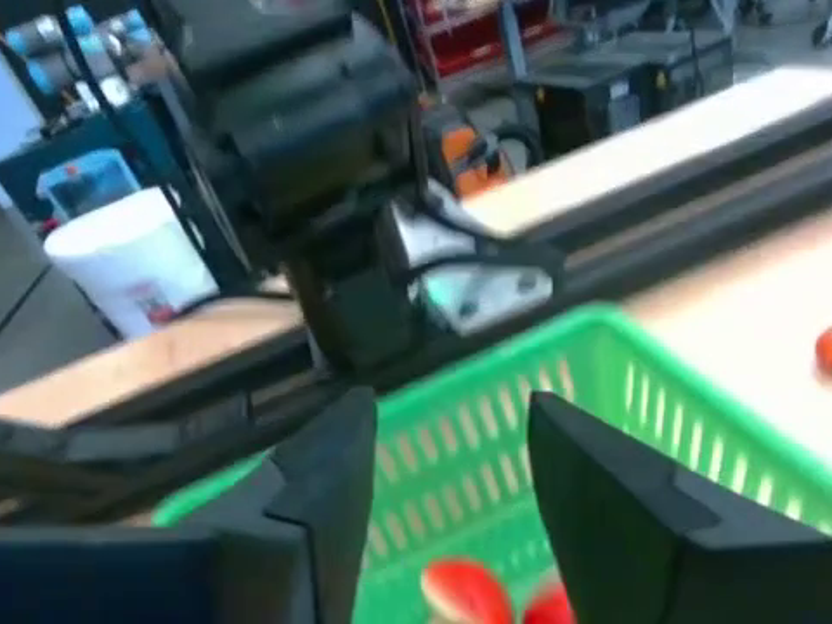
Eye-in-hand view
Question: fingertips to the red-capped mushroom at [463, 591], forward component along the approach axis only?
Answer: ~1.5 centimetres

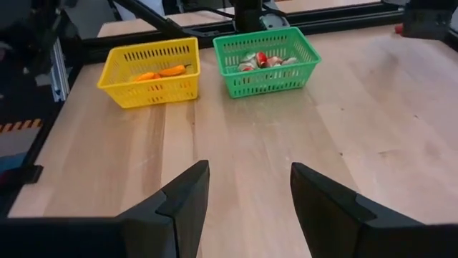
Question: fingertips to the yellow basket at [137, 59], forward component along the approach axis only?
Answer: ~34.2 centimetres

